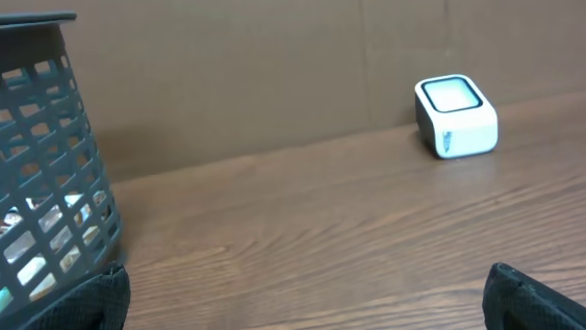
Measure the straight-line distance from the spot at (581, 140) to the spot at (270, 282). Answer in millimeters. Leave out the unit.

480

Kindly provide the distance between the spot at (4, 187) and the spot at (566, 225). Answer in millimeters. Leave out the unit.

504

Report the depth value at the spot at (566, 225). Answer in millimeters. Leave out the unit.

335

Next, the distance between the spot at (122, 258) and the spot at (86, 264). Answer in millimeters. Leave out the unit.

89

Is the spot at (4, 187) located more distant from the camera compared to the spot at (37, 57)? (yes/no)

No.

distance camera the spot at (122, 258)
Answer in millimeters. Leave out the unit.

429

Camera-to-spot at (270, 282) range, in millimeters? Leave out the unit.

346

